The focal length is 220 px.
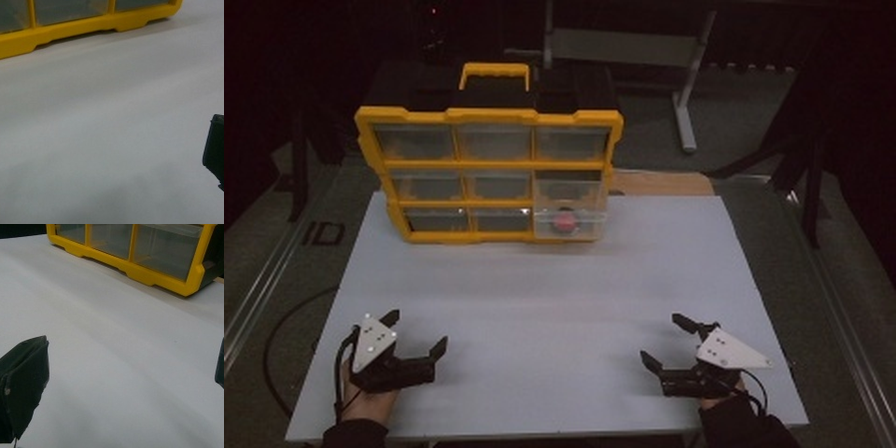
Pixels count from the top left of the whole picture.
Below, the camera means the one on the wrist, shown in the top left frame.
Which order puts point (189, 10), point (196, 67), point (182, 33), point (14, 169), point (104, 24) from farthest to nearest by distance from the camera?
point (189, 10), point (182, 33), point (104, 24), point (196, 67), point (14, 169)

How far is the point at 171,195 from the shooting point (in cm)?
15.3

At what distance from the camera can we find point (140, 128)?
0.195 m

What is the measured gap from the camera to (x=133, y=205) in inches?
5.63

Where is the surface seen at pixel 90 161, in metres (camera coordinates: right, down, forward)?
(-0.016, 0.036, 0.162)

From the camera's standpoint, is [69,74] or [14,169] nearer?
[14,169]

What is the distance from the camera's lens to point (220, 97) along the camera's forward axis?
0.799ft

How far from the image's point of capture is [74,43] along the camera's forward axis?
30.4 cm

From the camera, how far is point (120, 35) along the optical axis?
339mm

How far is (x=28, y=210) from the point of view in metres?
0.129

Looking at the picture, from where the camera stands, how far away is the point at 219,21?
421 millimetres

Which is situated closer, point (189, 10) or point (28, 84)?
point (28, 84)

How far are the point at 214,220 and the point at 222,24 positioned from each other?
1.192 feet

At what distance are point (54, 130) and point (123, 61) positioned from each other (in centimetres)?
14.0

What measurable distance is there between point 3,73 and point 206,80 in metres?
0.227

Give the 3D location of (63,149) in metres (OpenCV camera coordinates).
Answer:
(-0.037, 0.029, 0.167)

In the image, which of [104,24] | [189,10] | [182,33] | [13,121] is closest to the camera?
[13,121]

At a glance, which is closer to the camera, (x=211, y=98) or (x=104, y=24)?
(x=211, y=98)

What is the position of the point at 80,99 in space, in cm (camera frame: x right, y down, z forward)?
(-3.1, -1.2, 21.5)

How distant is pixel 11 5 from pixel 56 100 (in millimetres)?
131

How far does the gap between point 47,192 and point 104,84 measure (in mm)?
133

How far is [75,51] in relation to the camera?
0.938 ft
